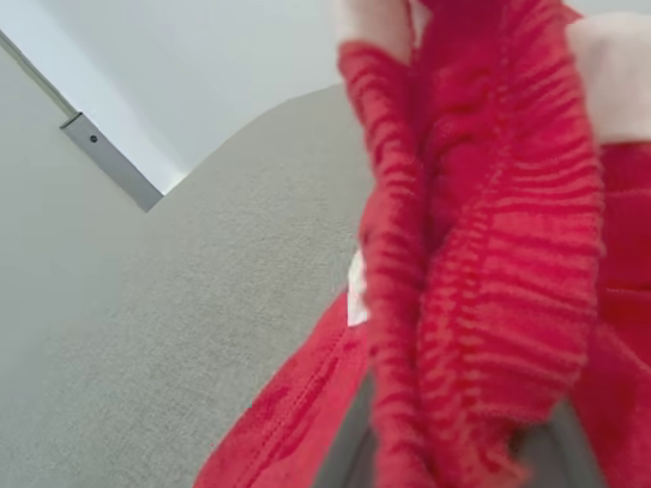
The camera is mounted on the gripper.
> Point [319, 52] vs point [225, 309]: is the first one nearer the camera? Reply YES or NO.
NO
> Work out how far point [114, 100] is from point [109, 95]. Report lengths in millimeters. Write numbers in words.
ten millimetres
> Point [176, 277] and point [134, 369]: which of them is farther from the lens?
point [176, 277]
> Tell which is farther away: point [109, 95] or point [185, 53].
point [109, 95]
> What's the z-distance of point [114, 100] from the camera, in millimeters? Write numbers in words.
one thousand one hundred thirty-one millimetres
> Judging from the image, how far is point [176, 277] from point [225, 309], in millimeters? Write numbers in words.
one hundred two millimetres
